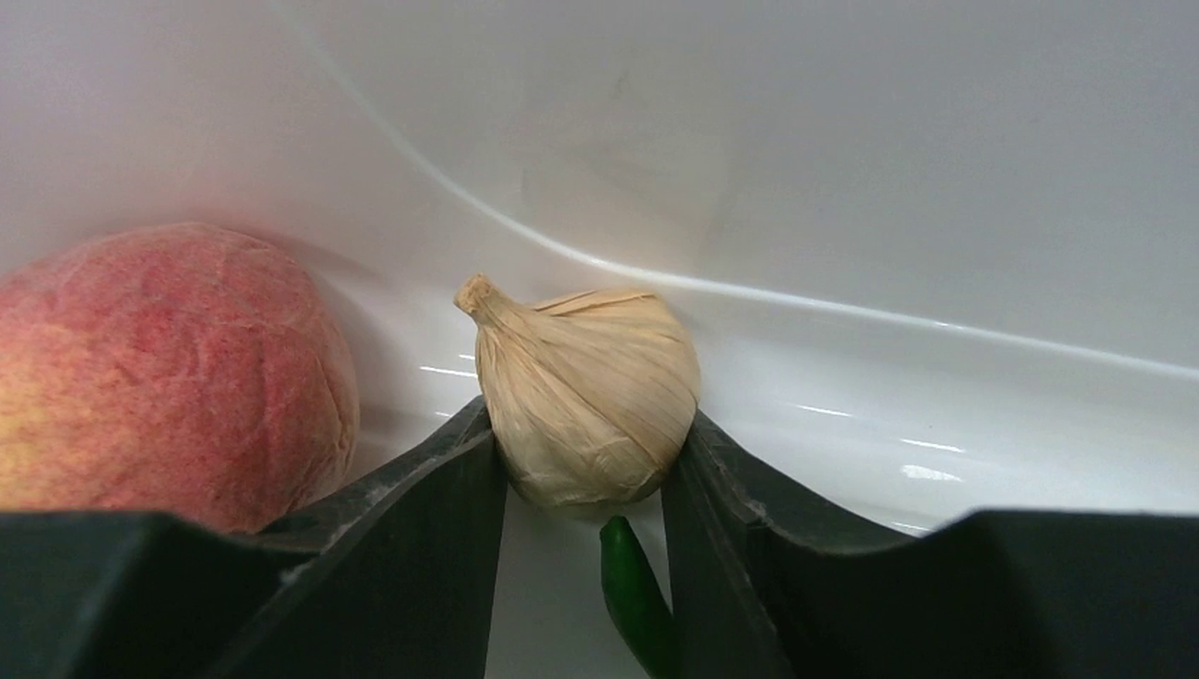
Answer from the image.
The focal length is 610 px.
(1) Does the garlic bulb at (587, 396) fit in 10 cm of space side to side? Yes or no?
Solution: yes
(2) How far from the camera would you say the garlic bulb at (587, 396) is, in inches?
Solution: 4.3 in
